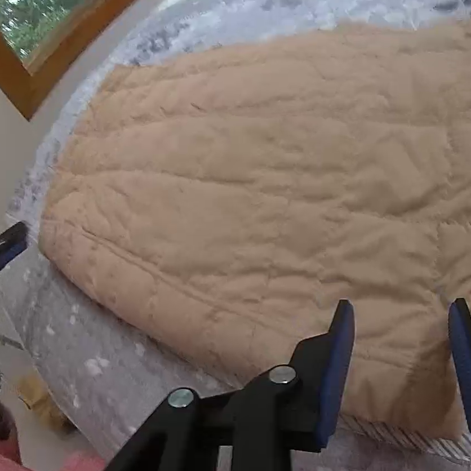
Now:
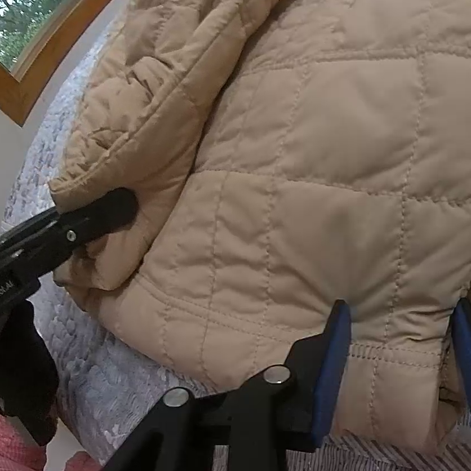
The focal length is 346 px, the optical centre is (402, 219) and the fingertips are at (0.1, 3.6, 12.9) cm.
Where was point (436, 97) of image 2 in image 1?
[461, 153]
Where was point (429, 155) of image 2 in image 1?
[456, 193]
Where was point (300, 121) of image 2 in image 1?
[357, 168]
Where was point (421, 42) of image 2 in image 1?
[449, 113]
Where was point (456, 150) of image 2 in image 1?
out of view
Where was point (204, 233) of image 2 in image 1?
[264, 247]
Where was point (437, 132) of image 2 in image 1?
[462, 178]
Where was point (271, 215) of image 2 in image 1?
[331, 237]
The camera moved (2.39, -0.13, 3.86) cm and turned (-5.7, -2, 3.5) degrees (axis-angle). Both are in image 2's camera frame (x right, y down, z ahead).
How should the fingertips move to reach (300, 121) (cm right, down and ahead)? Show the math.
Match in image 1: (357, 168)
Lens distortion: too large to triangulate
Depth by eye ≈ 13.3 cm
Right of the camera ≈ -4.2 cm
Down from the camera ≈ -4.0 cm
From the fingertips = (right, down, depth) - fingertips = (-4.2, -4.0, 13.3) - (0.1, 3.6, 12.9) = (-4.3, -7.6, 0.4) cm
Would closing now pinch that exact spot? no
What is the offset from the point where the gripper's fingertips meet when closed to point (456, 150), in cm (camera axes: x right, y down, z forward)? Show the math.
Match in image 1: out of view, so can't triangulate
Depth by eye ≈ 11.2 cm
Right of the camera = (x - centre x) × depth / focal length = (456 - 402) × 11.2 / 346 = 1.7 cm
Down from the camera = (y - centre y) × depth / focal length = (150 - 219) × 11.2 / 346 = -2.2 cm
From the fingertips = (right, down, depth) - fingertips = (1.7, -2.2, 11.2) - (0.1, 3.6, 12.9) = (1.6, -5.8, -1.7) cm
Would closing now pinch that exact spot? no
